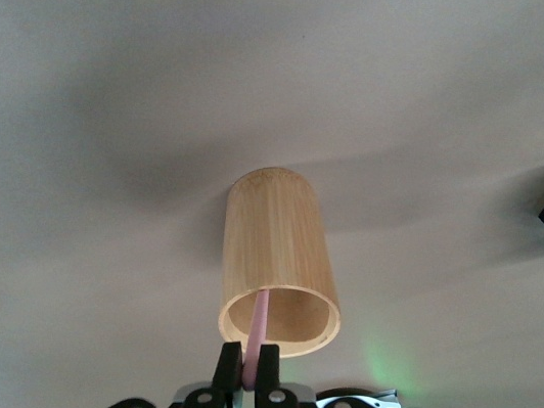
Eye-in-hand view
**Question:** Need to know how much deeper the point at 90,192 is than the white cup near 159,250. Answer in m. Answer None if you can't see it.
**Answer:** None

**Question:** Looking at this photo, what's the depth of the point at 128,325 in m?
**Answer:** about 0.456 meters

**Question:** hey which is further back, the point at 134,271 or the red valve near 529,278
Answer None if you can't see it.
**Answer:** None

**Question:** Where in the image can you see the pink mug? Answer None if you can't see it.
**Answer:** None

